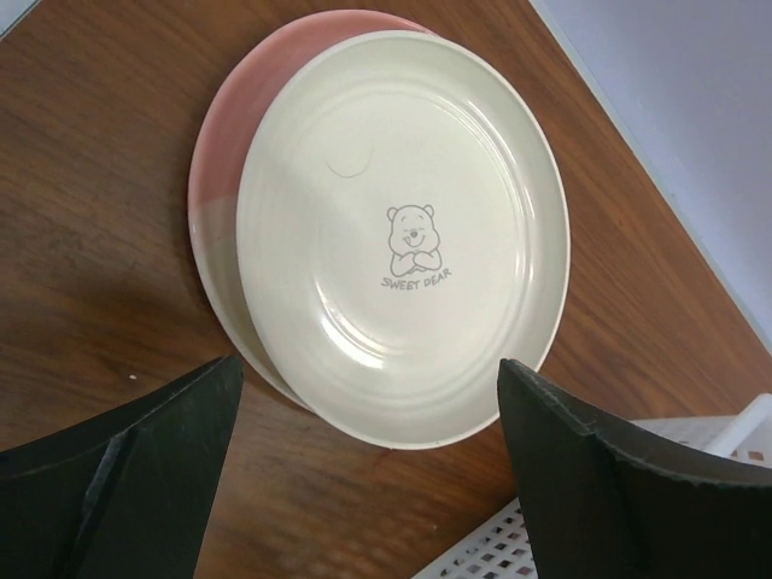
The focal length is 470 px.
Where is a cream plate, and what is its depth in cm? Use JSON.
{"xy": [403, 216], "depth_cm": 24.3}
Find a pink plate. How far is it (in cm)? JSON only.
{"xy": [258, 77], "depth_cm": 20.1}
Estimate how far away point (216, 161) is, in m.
0.192
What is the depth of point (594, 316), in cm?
35.7
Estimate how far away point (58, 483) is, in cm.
6.7
